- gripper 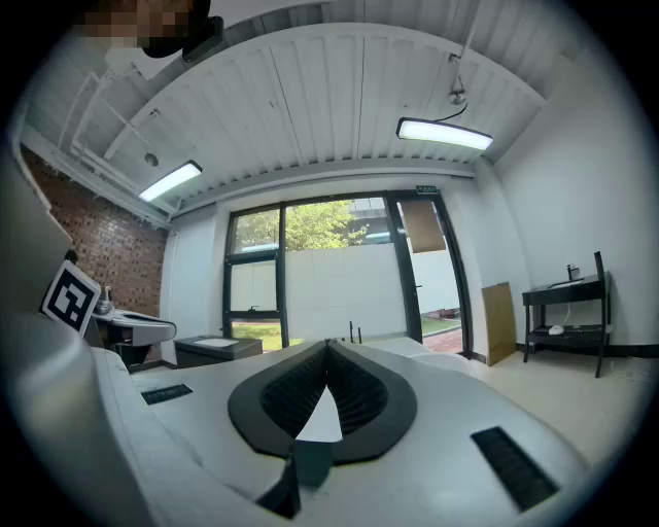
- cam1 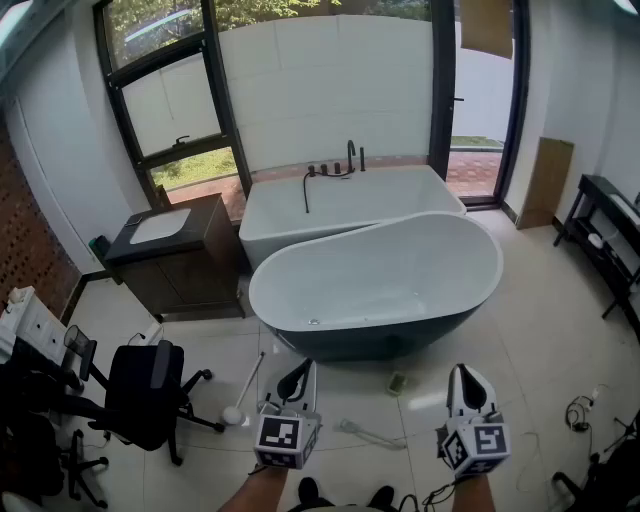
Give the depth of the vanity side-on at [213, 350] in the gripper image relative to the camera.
~1.40 metres
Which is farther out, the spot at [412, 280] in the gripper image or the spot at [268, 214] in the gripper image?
the spot at [268, 214] in the gripper image
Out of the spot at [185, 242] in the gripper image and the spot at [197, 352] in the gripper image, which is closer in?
the spot at [197, 352] in the gripper image
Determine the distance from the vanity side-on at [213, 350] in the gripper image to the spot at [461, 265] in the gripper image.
~4.34 metres
